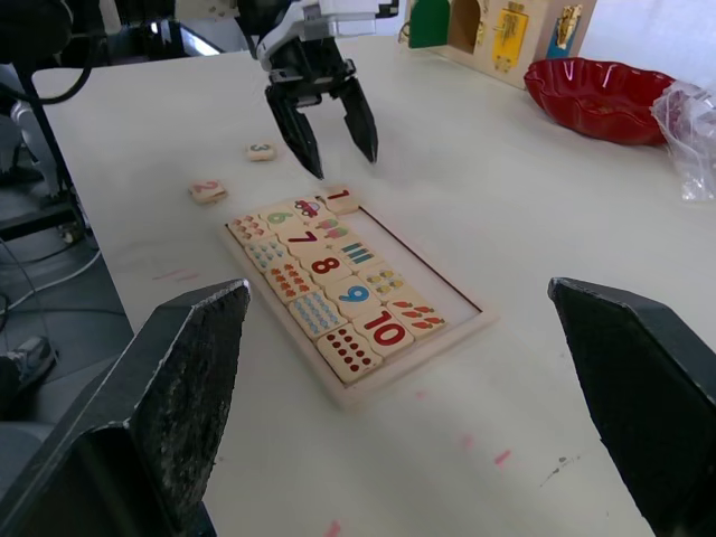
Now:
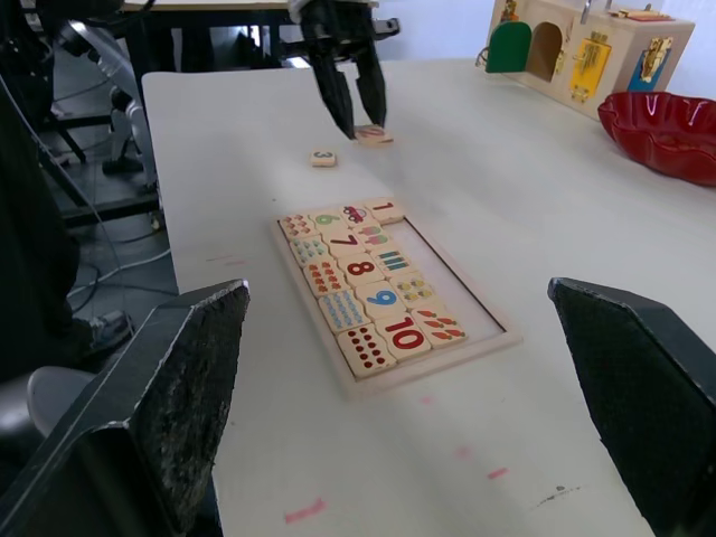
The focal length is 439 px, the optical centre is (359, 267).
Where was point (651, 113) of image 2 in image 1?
[570, 79]
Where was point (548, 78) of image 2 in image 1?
[470, 50]
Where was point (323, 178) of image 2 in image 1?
[265, 173]
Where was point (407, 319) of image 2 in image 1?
[384, 313]
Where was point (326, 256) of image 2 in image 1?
[286, 257]
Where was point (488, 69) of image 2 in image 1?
[411, 45]
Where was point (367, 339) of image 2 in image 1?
[348, 341]
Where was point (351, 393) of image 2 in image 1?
[343, 401]
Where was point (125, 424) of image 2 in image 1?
on the gripper
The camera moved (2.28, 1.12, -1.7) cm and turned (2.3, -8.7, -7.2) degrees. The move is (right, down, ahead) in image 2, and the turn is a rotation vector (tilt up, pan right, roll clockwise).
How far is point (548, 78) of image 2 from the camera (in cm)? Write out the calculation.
Same point in image 1: (470, 50)
Lens distortion: small
Corrected for the turn = (470, 50) rotated by (-2.3, 8.7, 7.2) degrees = (568, 80)
Shift in x = 568 - 548 = 20 px
Pixels from centre = 568 - 359 = 209 px
Depth = (focal length · move right - pixels from centre · move ahead) / shift = (439 · 2.28 - 209 · (-1.7)) / 20 = (1000.92 - (-355.3)) / 20 = 1356.22 / 20 = 67.8 cm
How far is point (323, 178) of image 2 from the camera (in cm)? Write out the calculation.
Same point in image 1: (265, 173)
Lens distortion: small
Corrected for the turn = (265, 173) rotated by (-2.3, 8.7, 7.2) degrees = (344, 186)
Shift in x = 344 - 323 = 21 px
Pixels from centre = 344 - 359 = -15 px
Depth = (focal length · move right - pixels from centre · move ahead) / shift = (439 · 2.28 - (-15) · (-1.7)) / 21 = (1000.92 - 25.5) / 21 = 975.42 / 21 = 46.4 cm
